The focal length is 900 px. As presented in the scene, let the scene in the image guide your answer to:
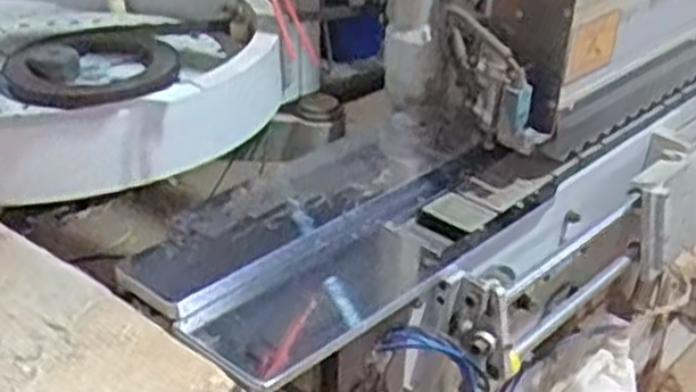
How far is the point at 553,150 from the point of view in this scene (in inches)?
46.50

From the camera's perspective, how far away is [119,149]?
1100 mm

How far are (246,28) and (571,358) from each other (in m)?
0.757

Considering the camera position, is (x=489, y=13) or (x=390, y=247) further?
(x=489, y=13)

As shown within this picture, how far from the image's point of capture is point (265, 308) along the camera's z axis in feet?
4.134

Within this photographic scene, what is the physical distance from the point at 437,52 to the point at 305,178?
25.8 cm

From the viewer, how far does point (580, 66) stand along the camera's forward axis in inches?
44.46

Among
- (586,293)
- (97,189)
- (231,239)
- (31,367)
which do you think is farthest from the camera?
(586,293)

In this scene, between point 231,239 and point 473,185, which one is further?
point 473,185

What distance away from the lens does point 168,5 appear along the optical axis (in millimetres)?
1523

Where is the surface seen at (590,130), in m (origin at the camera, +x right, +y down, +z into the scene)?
(0.337, -0.091, 1.234)

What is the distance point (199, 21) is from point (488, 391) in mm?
806

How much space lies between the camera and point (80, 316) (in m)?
0.895

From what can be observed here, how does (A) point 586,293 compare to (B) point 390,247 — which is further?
(A) point 586,293

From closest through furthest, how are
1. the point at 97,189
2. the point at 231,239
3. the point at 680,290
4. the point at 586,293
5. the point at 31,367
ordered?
1. the point at 31,367
2. the point at 231,239
3. the point at 97,189
4. the point at 586,293
5. the point at 680,290

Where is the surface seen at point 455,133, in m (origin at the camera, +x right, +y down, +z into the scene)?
(0.152, -0.087, 1.266)

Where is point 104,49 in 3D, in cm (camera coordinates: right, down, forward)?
(-34.9, -20.9, 135.4)

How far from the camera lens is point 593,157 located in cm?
126.4

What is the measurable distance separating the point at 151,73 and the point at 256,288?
1.652 feet

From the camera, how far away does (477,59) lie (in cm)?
110.8

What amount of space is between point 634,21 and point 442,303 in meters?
0.510

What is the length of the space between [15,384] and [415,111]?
67.0 cm

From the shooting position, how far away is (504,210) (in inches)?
43.88
